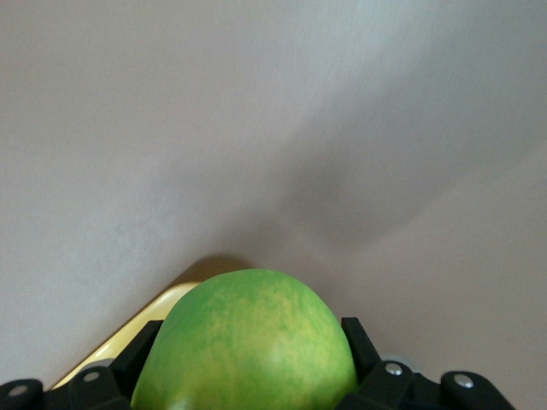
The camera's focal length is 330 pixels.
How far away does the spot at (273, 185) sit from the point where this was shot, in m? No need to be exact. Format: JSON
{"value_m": 0.24}
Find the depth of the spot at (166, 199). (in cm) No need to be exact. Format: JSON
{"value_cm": 25}
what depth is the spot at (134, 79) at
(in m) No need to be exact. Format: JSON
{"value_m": 0.23}
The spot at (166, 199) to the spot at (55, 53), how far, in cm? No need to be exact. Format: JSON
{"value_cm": 12}
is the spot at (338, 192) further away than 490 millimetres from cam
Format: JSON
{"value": false}
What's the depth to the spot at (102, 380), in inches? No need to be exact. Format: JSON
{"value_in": 4}
